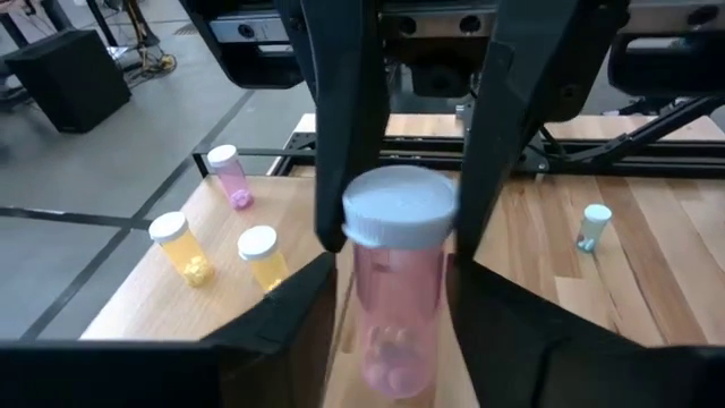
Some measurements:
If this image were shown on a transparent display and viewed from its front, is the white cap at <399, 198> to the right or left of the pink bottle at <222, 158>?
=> Right
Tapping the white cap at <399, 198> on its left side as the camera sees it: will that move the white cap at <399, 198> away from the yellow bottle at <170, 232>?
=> Yes
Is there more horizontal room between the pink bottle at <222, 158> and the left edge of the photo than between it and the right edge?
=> No
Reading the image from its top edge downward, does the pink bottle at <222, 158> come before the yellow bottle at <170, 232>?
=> Yes
